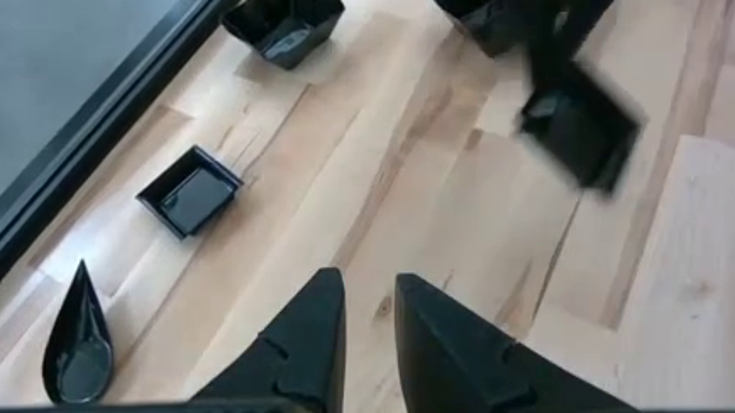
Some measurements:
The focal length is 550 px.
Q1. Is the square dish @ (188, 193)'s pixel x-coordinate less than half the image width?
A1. yes

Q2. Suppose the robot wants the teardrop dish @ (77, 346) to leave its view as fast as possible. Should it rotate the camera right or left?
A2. right

